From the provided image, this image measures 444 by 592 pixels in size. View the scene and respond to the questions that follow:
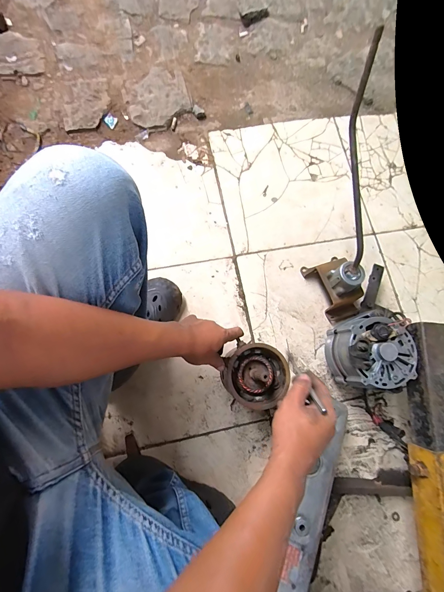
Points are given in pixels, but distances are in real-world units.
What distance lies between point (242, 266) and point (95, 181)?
476 mm

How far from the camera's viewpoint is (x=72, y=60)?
751 mm

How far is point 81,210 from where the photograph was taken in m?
0.260

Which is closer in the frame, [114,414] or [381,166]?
[114,414]

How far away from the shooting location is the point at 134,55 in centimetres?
78.1

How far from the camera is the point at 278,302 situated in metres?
0.684

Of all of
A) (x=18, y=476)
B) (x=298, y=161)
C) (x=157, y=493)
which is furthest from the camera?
(x=298, y=161)

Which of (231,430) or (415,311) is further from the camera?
(415,311)

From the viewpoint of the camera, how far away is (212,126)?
0.777m

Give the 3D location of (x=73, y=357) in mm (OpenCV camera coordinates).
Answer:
(-143, 59, 263)

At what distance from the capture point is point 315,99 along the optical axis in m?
0.805

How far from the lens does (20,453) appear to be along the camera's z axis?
259mm

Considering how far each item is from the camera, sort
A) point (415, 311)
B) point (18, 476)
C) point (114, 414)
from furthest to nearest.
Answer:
point (415, 311) > point (114, 414) > point (18, 476)

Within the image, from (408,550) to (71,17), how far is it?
1581mm

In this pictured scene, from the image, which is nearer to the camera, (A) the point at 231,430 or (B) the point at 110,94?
(A) the point at 231,430

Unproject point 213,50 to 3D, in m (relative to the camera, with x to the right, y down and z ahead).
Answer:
(-0.024, -0.724, 0.807)

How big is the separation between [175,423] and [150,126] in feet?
2.522

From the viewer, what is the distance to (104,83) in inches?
29.89

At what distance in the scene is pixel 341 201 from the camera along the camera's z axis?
0.752 metres

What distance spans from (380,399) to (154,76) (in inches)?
41.07

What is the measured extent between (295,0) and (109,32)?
1.877 ft

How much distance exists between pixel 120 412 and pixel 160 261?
14.12 inches

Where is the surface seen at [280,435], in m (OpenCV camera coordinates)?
(0.070, 0.167, 0.327)
